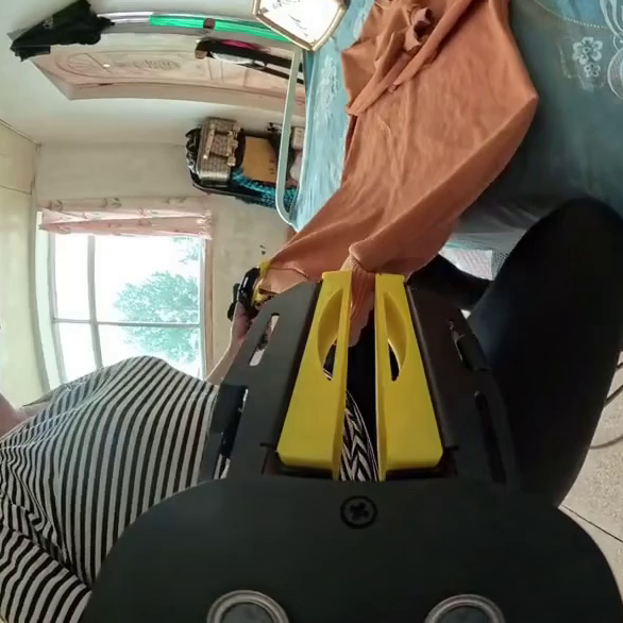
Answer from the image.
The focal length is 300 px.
Hey, which is nearer the camera, the spot at 221,107 or the spot at 508,180?
spot at 508,180

how much further back is the spot at 212,285 compared to the spot at 302,31
Measure in m. A rough figure will do.
2.3

Camera-to-spot at 266,239 range? Measure in m. A rough figure will do.
3.2

Find the real distance, not the image one, between the spot at 120,200 and the spot at 266,239. Measure in m. A rough figure will do.
1.7

How far off is the spot at 508,180 from the spot at 221,107? Measure in m. A rough figure will do.
2.5

In the actual world, the spot at 302,31 is how far from the spot at 133,261? Measure in m. A rough figure will do.
3.0

How far from the camera would you say the spot at 133,261 is? Measure in m. A rough figure will do.
3.1

